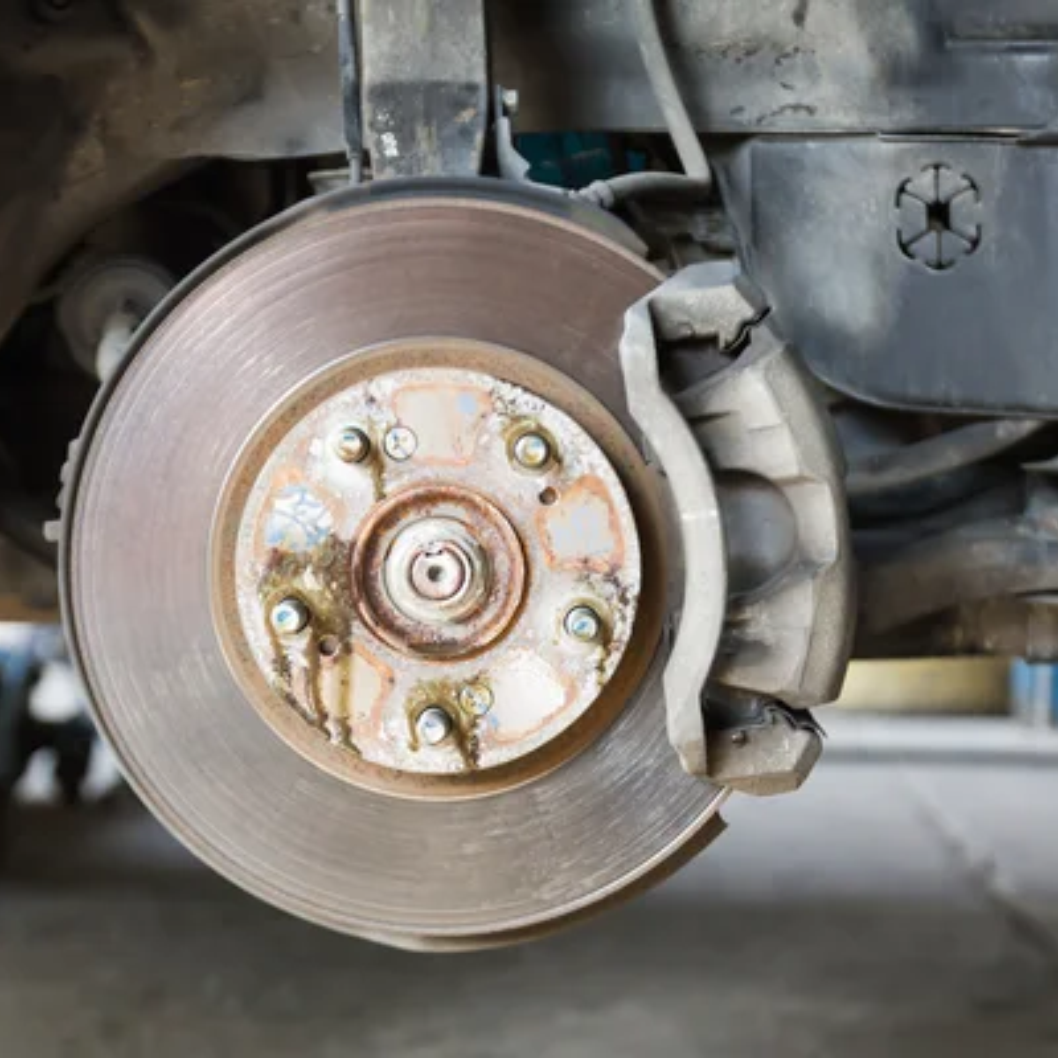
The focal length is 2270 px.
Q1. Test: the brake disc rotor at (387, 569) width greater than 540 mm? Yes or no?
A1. no

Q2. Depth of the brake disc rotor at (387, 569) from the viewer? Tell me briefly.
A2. Looks like 829 mm.

